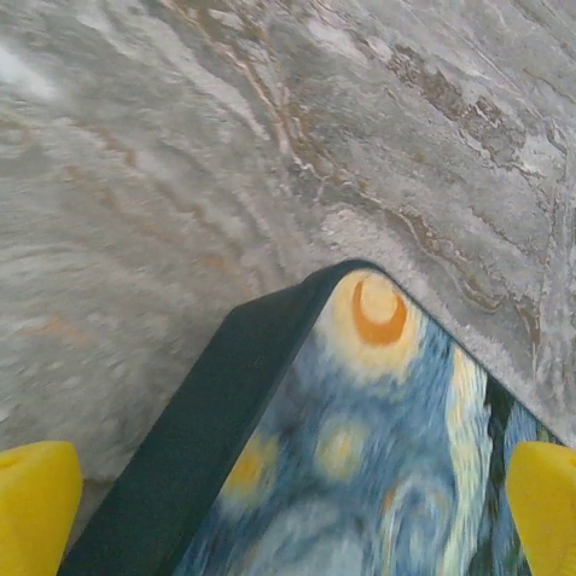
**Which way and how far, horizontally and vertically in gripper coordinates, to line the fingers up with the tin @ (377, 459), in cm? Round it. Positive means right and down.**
2, 2

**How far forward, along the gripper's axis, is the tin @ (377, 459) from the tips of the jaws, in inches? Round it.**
1

